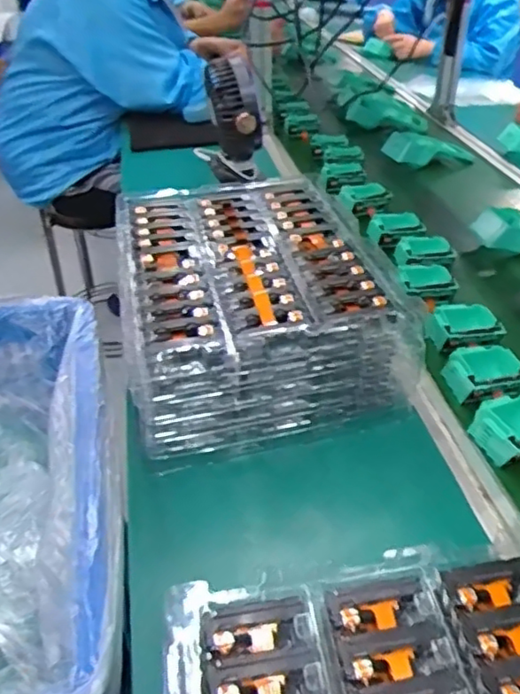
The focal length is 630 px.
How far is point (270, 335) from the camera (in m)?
0.663
